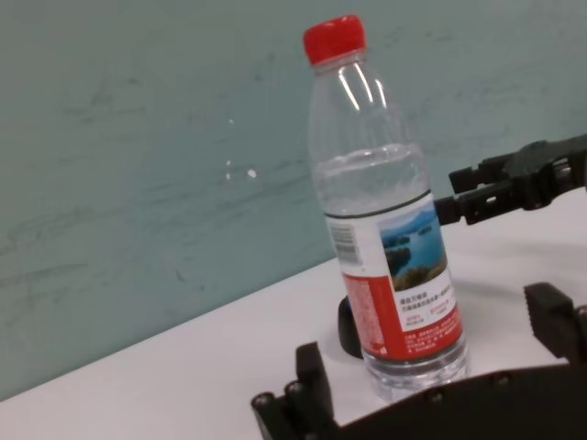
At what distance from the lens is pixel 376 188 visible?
0.29 m

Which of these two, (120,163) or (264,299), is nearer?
(120,163)

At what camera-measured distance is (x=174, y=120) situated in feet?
1.77

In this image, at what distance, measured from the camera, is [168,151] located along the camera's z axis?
1.769 ft

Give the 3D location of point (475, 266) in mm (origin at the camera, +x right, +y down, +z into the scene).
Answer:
(163, 33, 514)

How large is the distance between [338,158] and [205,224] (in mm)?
296

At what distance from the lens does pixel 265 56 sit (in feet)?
1.88

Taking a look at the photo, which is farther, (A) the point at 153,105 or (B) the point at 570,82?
(B) the point at 570,82

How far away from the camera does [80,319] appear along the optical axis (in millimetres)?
523

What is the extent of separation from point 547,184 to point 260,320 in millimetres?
278

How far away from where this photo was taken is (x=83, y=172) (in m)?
0.51

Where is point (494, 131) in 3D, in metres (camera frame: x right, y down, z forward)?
(0.254, -0.129, 0.725)

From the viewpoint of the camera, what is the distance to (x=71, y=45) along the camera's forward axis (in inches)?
19.30

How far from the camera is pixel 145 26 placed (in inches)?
20.30

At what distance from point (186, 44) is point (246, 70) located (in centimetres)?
6.4

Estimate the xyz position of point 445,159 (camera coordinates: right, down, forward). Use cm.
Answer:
(18.2, -8.8, 69.4)

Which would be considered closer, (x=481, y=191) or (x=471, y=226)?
(x=481, y=191)

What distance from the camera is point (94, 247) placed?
52.0 cm

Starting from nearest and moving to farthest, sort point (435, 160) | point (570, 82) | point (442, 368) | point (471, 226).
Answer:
point (442, 368), point (471, 226), point (435, 160), point (570, 82)

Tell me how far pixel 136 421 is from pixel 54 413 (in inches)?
3.57

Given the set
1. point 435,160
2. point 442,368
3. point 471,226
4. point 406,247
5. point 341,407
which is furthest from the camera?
point 435,160

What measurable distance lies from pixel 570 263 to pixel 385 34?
328mm

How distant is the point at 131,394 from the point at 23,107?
0.26 metres
